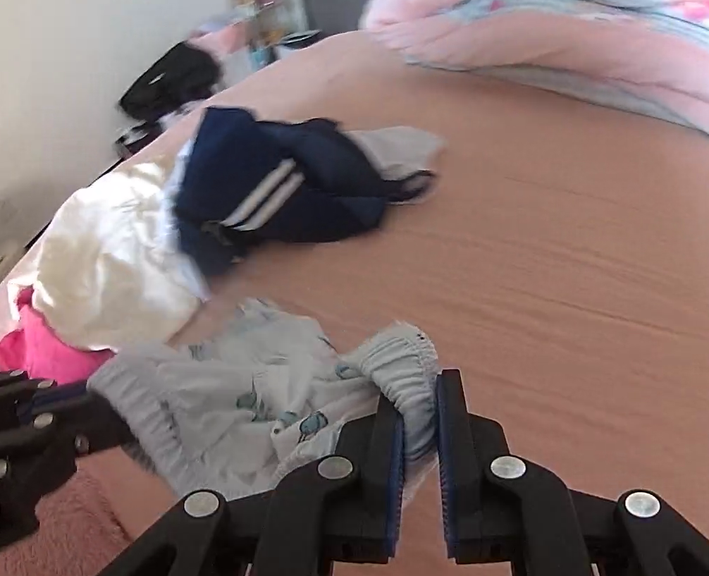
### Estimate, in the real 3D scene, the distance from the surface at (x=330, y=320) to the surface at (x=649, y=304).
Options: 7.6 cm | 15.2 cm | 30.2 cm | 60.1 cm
30.2 cm

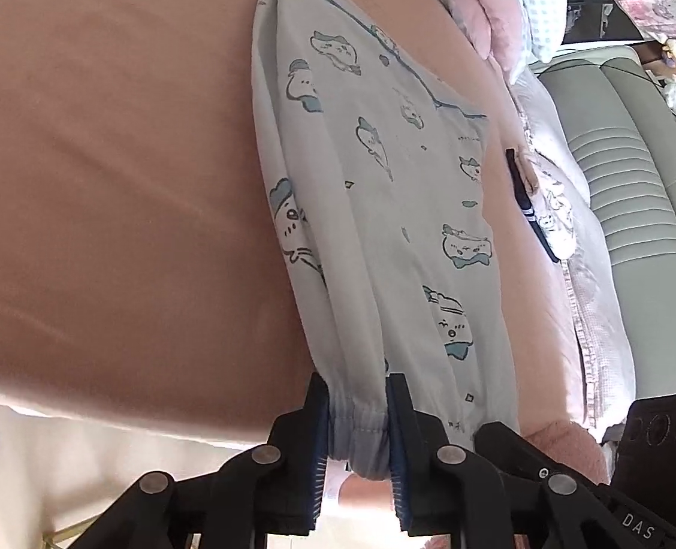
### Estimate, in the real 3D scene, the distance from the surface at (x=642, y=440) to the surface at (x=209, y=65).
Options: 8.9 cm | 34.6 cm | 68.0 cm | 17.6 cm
34.6 cm

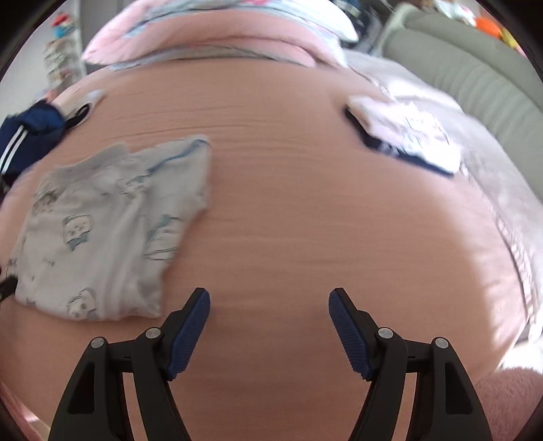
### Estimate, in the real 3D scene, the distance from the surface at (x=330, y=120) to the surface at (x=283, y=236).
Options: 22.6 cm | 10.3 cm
22.6 cm

